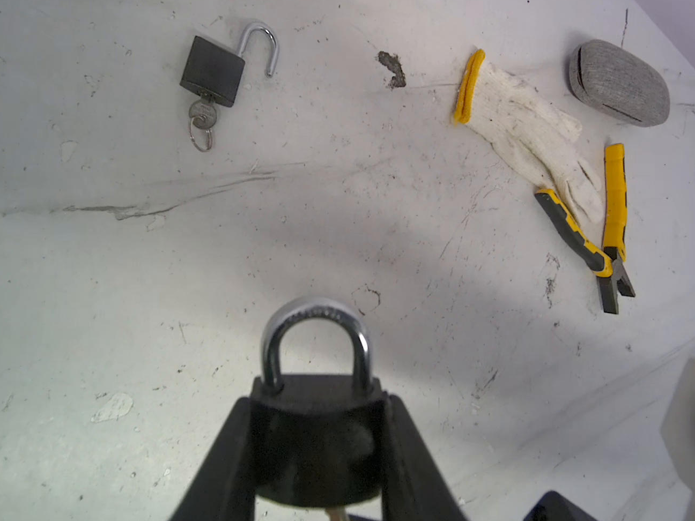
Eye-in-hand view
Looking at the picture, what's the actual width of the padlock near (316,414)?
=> around 3.1 centimetres
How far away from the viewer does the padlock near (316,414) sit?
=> around 8.0 centimetres
